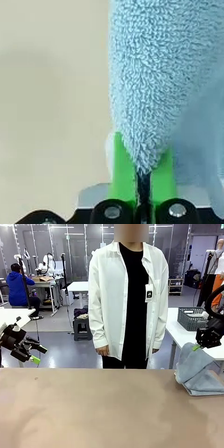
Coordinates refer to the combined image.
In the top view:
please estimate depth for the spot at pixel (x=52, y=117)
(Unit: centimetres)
Approx. 46.0 centimetres
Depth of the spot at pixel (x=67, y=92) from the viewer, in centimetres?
Approx. 43.1 centimetres
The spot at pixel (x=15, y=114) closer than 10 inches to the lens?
No
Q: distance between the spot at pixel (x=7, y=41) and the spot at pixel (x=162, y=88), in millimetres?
Approx. 371 millimetres
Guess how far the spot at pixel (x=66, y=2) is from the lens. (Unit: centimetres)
Approx. 39.3 centimetres
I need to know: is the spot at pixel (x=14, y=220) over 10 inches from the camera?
Yes
